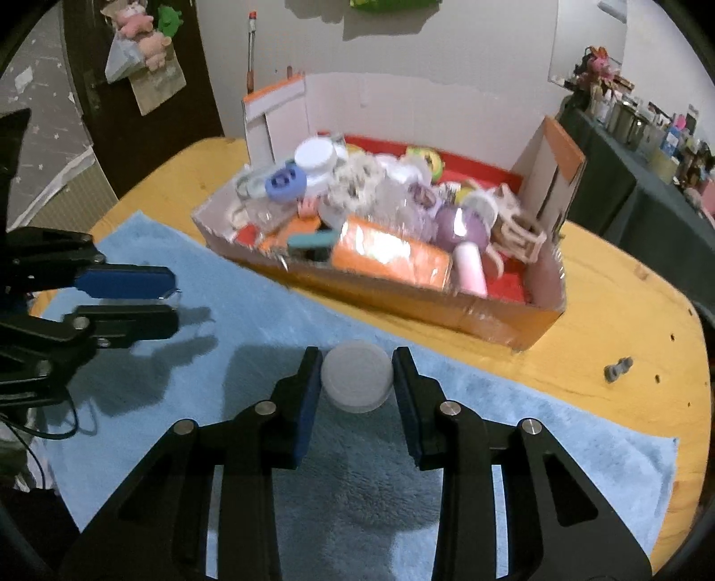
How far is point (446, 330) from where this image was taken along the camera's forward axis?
0.596 feet

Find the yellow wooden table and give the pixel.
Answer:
[626, 313]

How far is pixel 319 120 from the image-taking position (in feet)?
0.97

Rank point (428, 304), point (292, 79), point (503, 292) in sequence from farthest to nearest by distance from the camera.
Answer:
point (292, 79) → point (503, 292) → point (428, 304)

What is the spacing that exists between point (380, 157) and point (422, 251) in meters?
0.19

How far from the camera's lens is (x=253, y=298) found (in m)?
0.20

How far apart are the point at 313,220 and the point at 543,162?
0.727 feet

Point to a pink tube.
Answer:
(470, 268)

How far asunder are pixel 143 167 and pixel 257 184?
1.45 m

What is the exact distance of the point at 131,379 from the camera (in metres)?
0.15

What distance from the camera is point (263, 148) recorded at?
0.25 metres

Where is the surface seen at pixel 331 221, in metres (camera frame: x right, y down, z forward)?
(-0.017, -0.045, 0.191)

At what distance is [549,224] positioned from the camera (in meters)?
0.17

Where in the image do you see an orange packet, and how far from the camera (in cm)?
(393,259), 15.4 cm

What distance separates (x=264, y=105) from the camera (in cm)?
21.9

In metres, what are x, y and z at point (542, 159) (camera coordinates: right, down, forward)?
(0.182, -0.122, 0.202)

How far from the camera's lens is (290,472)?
12.4 cm

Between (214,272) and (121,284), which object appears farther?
(214,272)

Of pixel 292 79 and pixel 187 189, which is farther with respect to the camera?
pixel 187 189

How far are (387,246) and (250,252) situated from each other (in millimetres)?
94

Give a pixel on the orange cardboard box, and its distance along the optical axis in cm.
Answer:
(402, 304), 16.8 cm
